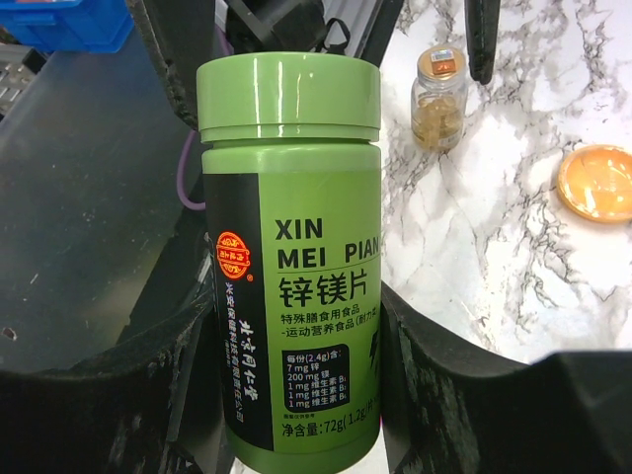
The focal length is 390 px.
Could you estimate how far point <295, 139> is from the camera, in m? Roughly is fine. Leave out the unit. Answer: 0.09
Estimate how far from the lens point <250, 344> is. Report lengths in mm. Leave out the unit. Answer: 96
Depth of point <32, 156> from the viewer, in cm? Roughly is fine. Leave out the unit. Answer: 53
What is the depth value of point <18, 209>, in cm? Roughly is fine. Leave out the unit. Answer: 50
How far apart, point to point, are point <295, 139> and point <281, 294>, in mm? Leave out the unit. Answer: 36
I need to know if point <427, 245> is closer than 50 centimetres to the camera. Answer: Yes
